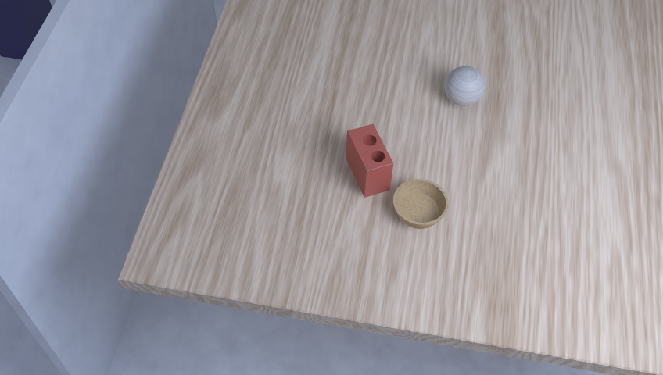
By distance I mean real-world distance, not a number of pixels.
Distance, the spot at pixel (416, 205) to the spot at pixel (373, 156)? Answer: 10 cm
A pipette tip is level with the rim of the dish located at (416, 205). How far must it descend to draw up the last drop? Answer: 2 cm
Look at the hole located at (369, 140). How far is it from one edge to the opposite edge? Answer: 2 cm
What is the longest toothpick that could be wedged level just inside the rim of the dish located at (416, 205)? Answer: 8 cm
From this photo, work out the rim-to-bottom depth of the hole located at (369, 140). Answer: 1 cm
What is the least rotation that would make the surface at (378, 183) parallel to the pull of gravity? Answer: 0 degrees
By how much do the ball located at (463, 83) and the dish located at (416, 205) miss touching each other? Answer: 17 cm
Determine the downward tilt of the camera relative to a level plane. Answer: 55 degrees
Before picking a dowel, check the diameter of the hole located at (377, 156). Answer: 2 cm
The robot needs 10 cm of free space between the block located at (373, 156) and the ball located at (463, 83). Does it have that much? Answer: yes
